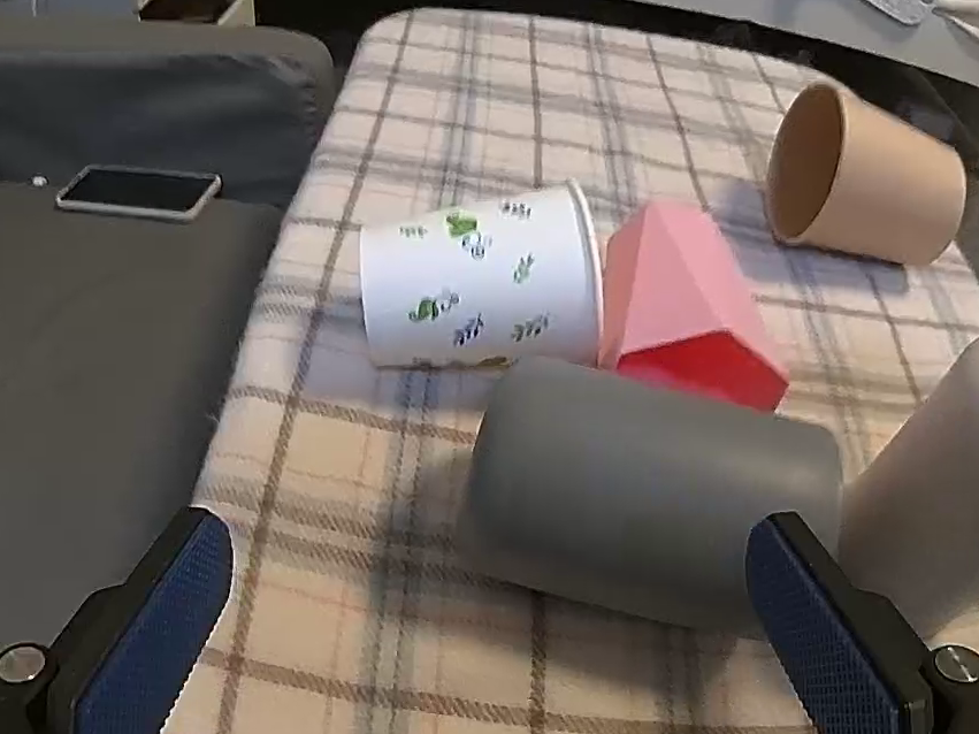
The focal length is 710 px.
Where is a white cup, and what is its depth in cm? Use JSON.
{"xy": [477, 282], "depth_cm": 23.7}
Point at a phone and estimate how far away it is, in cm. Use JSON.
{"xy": [100, 189], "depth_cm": 62.3}
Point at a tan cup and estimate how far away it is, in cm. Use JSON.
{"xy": [855, 183], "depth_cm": 30.0}
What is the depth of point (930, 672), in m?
0.066
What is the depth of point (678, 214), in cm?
28.1
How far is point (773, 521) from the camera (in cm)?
10.6
